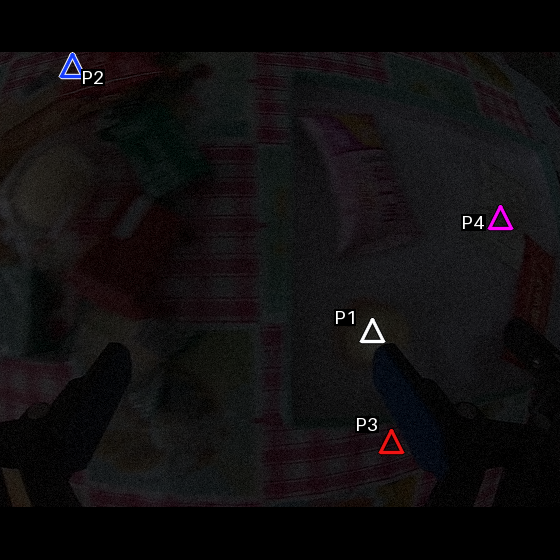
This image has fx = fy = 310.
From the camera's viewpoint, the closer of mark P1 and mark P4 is mark P1.
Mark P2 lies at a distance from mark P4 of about 377 mm.
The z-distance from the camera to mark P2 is 171 mm.
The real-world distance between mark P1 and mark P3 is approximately 94 mm.
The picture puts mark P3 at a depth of 184 mm.
